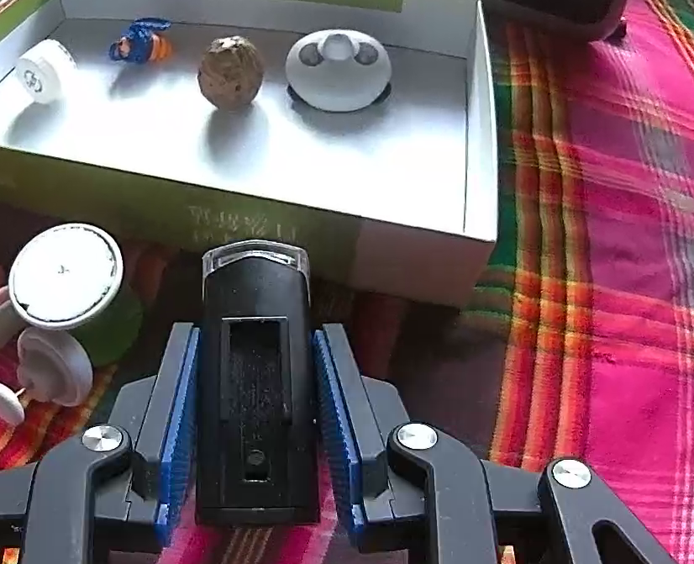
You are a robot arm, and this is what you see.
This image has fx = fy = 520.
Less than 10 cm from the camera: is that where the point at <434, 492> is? yes
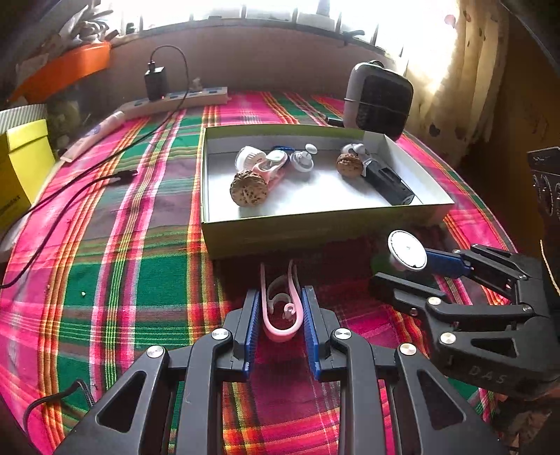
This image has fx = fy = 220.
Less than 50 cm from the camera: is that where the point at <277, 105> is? yes
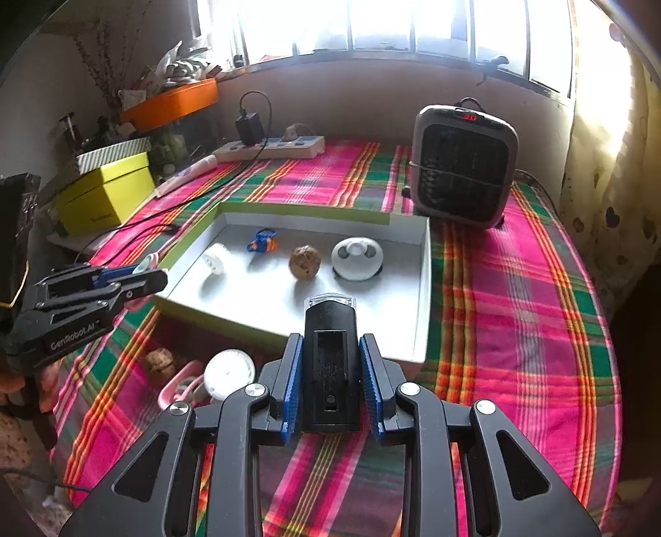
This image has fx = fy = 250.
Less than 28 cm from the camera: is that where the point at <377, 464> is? yes
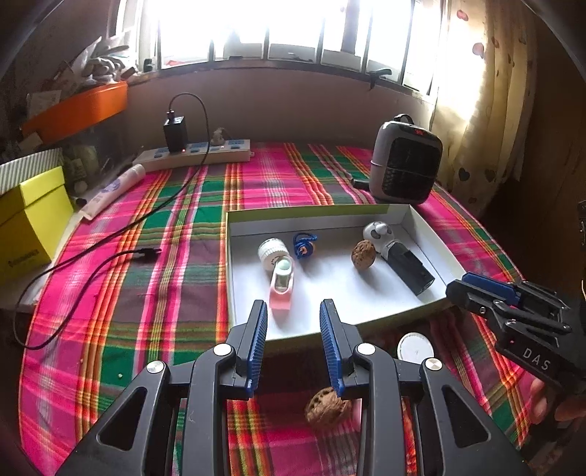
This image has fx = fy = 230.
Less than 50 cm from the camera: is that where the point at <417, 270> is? yes
